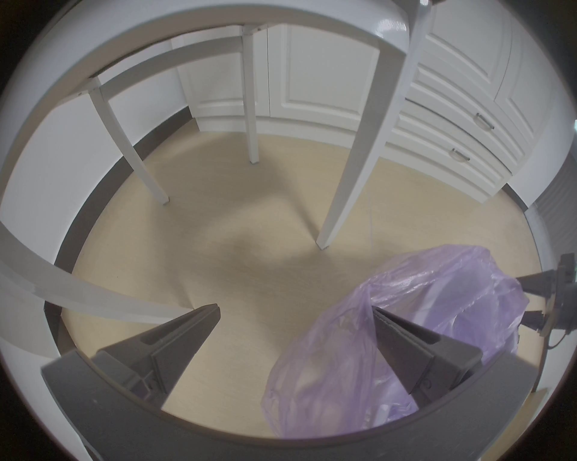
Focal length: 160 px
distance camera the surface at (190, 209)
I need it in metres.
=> Around 0.403 metres.
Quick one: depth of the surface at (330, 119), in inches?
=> Looks like 19.3 inches.
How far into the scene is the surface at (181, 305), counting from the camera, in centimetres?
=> 27.7 centimetres from the camera.
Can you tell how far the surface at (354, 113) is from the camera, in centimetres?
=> I'd estimate 44.6 centimetres.
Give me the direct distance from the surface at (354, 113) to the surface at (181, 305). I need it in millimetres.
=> They're about 761 millimetres apart.
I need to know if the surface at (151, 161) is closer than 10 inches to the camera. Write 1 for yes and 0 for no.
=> 0
